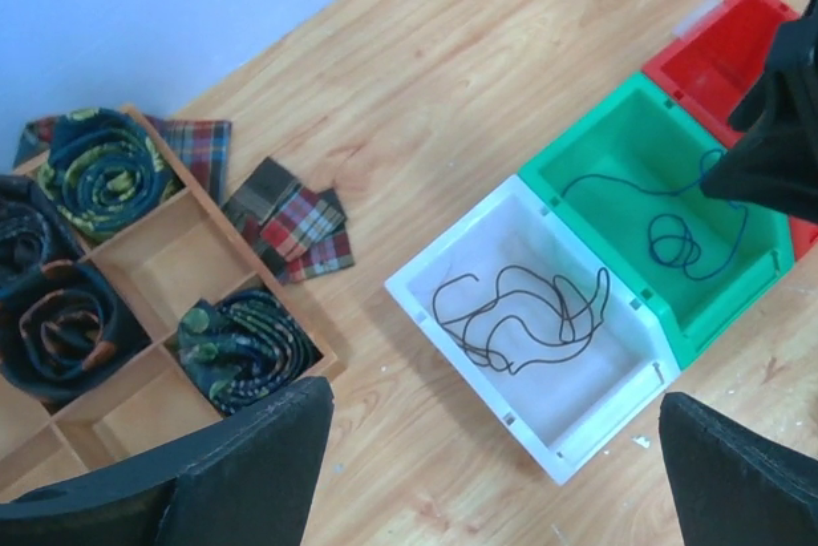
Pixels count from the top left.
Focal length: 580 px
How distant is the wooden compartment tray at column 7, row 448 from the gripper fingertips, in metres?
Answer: 0.398 m
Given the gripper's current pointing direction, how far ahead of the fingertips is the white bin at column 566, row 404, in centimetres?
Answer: 15.7 cm
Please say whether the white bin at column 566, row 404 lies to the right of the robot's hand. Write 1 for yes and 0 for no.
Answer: 1
